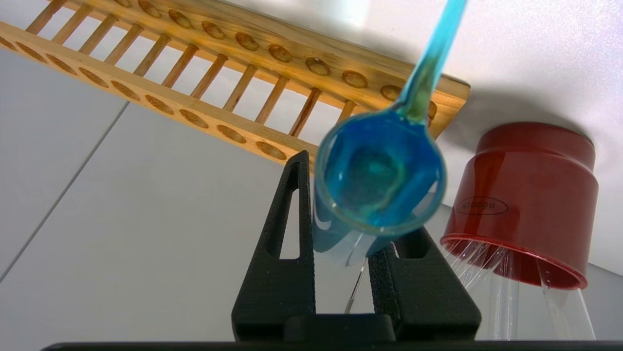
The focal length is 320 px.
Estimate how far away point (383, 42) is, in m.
0.20
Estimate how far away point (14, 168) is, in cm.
42.6
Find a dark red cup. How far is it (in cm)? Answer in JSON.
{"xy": [522, 204], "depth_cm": 18.4}
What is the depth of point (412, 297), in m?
0.07
